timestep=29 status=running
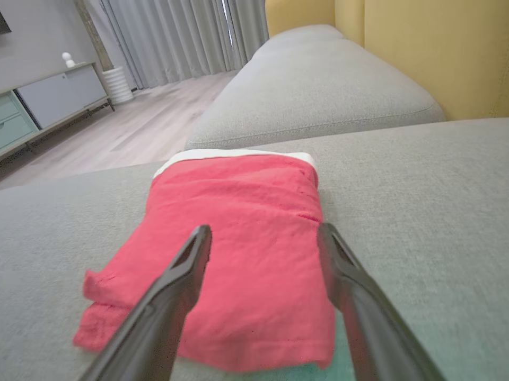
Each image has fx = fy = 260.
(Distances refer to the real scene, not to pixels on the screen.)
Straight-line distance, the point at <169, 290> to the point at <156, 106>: 112.1 inches.
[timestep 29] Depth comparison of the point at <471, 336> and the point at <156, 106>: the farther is the point at <156, 106>.
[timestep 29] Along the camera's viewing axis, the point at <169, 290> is 2.8 inches out.
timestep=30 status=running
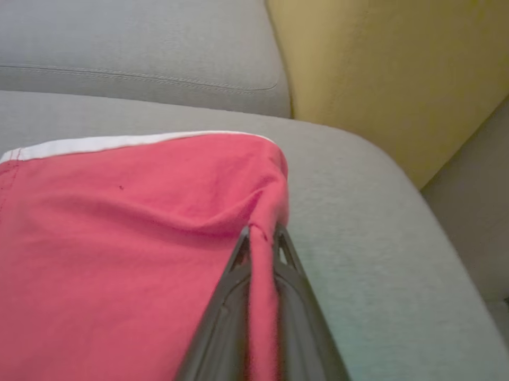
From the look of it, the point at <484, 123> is 17.5 inches from the camera.
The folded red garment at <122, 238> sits 6.0 inches from the camera.
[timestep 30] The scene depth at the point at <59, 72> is 15.2 inches.
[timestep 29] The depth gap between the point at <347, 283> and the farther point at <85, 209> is 9.3 inches.
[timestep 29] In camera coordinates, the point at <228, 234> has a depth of 6.4 inches.
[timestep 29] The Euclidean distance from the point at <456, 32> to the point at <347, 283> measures 24.9 inches.
